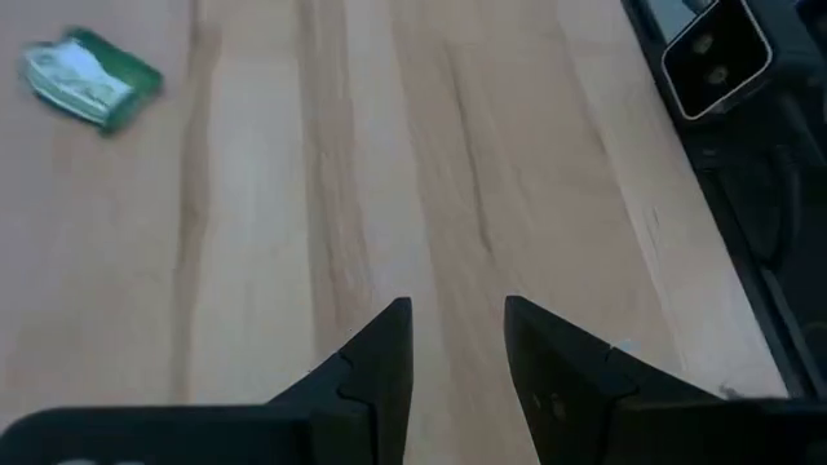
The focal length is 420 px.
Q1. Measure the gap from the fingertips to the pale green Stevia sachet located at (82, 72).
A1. ~18.3 cm

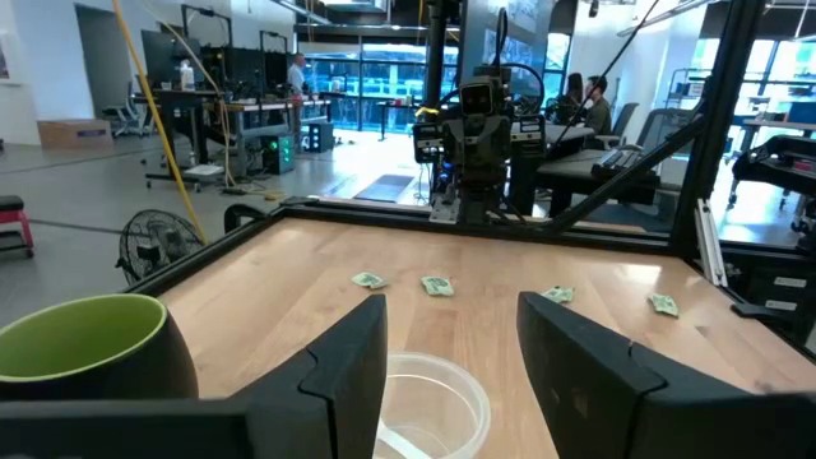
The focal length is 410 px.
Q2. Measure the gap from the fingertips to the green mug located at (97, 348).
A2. ~26.5 cm

